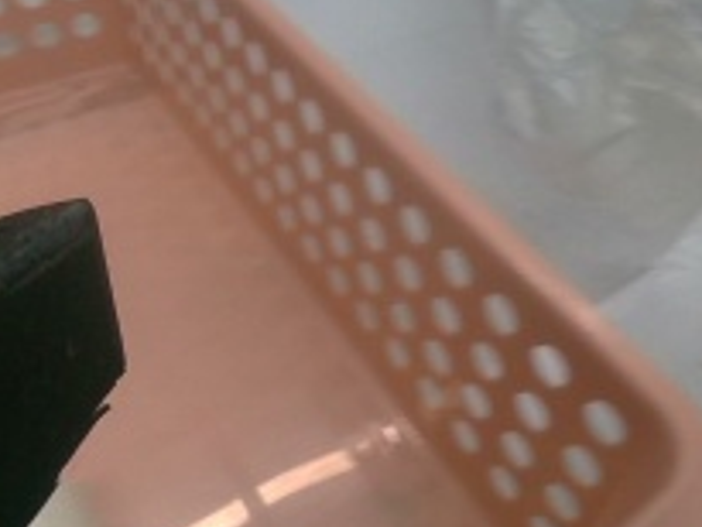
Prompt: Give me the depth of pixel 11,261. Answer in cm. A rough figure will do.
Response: 7 centimeters

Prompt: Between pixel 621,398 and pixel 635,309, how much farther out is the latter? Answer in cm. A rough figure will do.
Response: 11 centimeters

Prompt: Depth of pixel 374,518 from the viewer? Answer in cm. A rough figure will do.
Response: 19 centimeters

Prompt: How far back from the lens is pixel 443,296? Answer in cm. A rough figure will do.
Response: 17 centimeters

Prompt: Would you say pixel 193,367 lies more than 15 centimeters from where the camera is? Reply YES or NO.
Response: YES

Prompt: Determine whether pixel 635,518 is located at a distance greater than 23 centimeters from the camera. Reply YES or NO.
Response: NO

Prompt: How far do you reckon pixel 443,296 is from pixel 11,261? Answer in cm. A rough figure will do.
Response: 11 centimeters

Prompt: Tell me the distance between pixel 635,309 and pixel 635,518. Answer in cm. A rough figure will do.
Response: 14 centimeters

